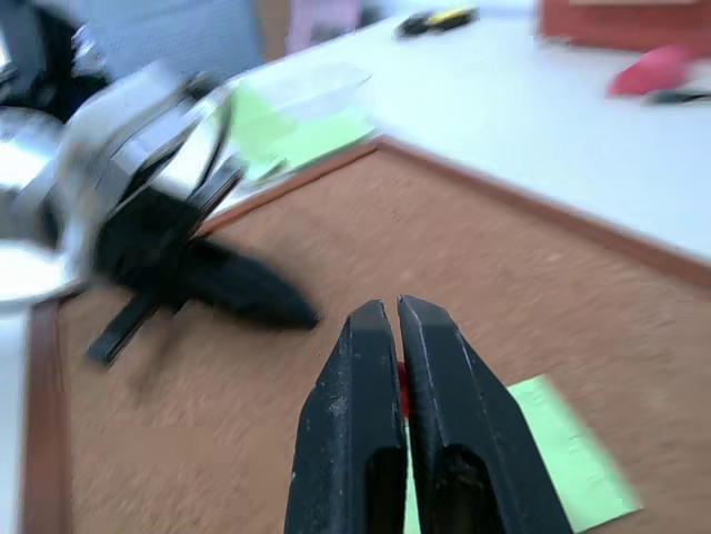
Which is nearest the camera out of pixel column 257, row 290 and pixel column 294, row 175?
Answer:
pixel column 257, row 290
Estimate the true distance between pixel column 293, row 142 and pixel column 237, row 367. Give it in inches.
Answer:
~10 inches
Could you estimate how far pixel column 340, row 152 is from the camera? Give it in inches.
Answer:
~15 inches
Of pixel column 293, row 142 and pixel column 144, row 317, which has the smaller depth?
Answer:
pixel column 144, row 317
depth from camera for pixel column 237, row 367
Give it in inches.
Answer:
~8 inches
